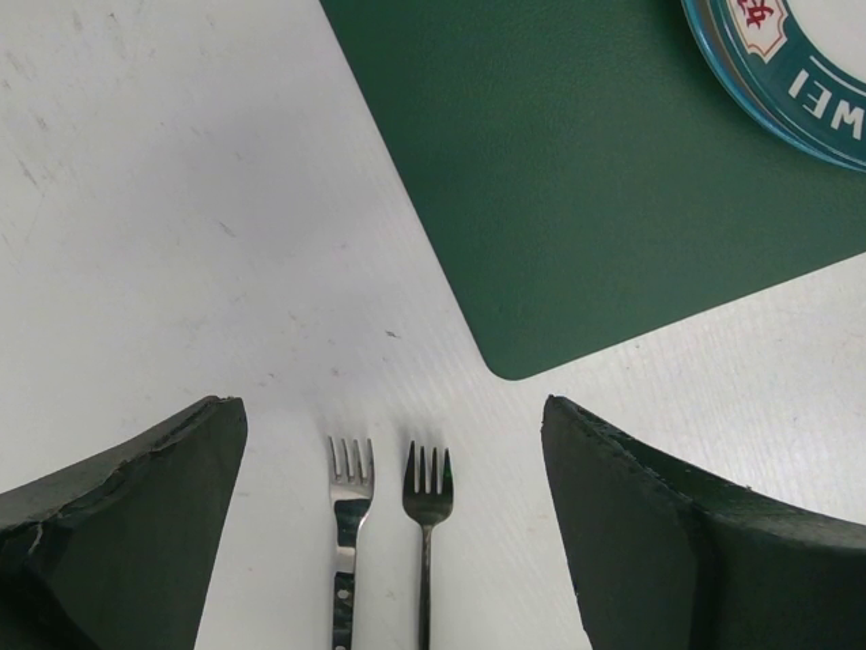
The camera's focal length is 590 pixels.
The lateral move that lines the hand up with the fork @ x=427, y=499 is 1.9cm right.
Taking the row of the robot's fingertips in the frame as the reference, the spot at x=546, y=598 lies below it.
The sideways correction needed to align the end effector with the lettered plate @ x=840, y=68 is 16.1cm right.
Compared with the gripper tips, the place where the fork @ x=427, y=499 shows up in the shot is lower.
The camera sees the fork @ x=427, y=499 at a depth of 31.5cm.
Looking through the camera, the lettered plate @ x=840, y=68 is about 20.9cm away.
